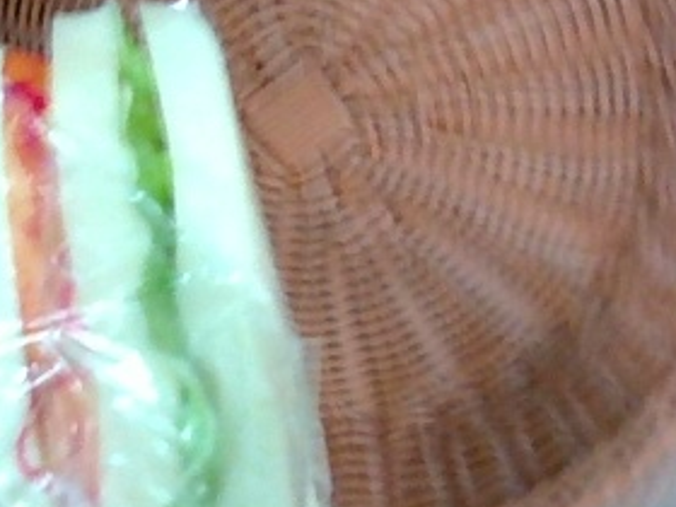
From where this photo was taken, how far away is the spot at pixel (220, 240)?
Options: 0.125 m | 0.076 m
0.125 m
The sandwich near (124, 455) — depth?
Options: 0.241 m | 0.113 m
0.113 m
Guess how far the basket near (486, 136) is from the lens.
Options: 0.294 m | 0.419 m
0.294 m
